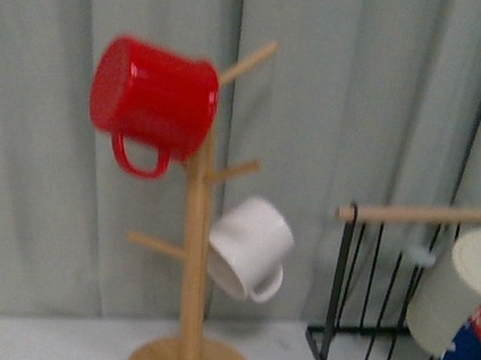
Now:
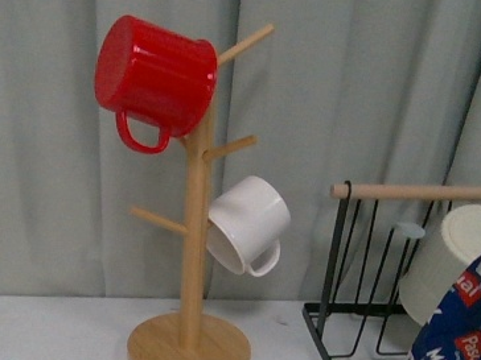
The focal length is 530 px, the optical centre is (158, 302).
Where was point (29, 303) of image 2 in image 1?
[23, 325]
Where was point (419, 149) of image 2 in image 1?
[427, 168]
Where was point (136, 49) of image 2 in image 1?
[134, 72]
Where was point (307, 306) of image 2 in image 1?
[310, 329]
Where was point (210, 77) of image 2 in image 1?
[211, 99]
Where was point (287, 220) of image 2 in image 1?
[290, 244]
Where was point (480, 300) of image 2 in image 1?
out of view
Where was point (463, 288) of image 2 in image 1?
[478, 324]
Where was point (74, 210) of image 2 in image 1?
[69, 230]
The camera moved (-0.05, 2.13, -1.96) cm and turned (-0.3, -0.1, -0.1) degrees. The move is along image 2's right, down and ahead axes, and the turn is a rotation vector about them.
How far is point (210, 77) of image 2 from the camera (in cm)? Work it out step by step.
In image 1: (211, 99)
Lens distortion: small
Without the rotation = (211, 99) rotated by (0.3, 0.1, 0.1) degrees = (212, 96)
Disparity in y = 96 - 77 = 19 px
Pixels from centre = 96 - 302 = -206 px
Depth = (focal length * move down - pixels from centre * move ahead) / disparity = (530 * 2.13 - (-206) * (-1.96)) / 19 = (1128.9 - 403.76) / 19 = 725.14 / 19 = 38.2 cm
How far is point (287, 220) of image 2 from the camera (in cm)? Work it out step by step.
In image 1: (290, 244)
Lens distortion: small
Without the rotation = (290, 244) rotated by (0.3, 0.1, 0.1) degrees = (291, 241)
Disparity in y = 241 - 220 = 21 px
Pixels from centre = 241 - 302 = -61 px
Depth = (focal length * move down - pixels from centre * move ahead) / disparity = (530 * 2.13 - (-61) * (-1.96)) / 21 = (1128.9 - 119.56) / 21 = 1009.34 / 21 = 48.1 cm
